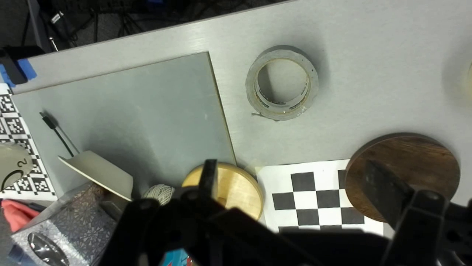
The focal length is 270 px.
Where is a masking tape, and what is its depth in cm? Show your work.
Location: (276, 110)
Endpoints: (254, 108), (308, 59)
Size in the image = √((308 − 254)² + (108 − 59)²) = 73 px
Real size ≈ 9.9 cm
Distance = focal length × real size ÷ size in the image = 270 × 9.9 ÷ 73 = 36.6 cm
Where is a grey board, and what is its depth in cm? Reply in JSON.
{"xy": [138, 115], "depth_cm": 48.9}
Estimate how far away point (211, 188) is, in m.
0.128
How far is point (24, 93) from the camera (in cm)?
51.5
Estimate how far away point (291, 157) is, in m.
0.474
